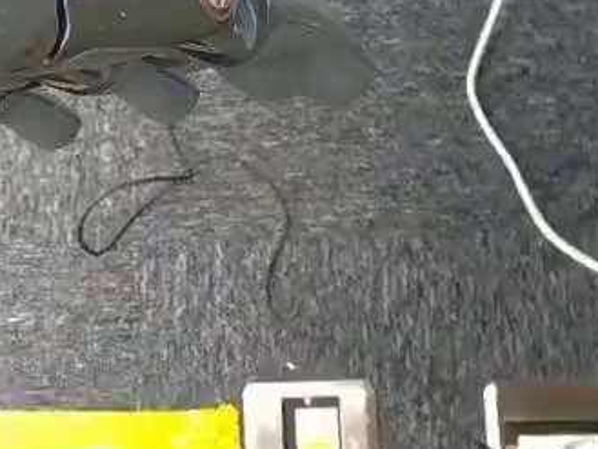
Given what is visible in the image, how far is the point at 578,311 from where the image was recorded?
29.64 inches

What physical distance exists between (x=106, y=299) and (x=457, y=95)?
0.408m

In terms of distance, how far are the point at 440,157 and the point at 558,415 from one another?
264 mm

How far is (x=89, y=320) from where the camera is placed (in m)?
0.785

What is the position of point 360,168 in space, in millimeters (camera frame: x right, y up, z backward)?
(57, 55, -803)

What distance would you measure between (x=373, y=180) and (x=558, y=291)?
0.199 meters

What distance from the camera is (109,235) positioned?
80.7 cm

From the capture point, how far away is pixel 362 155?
31.77 inches

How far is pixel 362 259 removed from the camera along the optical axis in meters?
0.779

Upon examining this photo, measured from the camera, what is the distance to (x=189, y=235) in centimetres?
80.0

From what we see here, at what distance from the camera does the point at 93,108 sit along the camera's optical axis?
845 mm

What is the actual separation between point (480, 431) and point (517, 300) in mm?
126

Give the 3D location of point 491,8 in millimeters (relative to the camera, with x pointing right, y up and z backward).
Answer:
(185, 212, -826)

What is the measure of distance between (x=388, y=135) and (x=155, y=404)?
0.355 m

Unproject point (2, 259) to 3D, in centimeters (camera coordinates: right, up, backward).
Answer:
(-32.3, -3.7, -81.0)

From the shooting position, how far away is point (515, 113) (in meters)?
0.806

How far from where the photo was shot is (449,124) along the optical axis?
80.8cm

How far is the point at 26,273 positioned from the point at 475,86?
49.7cm
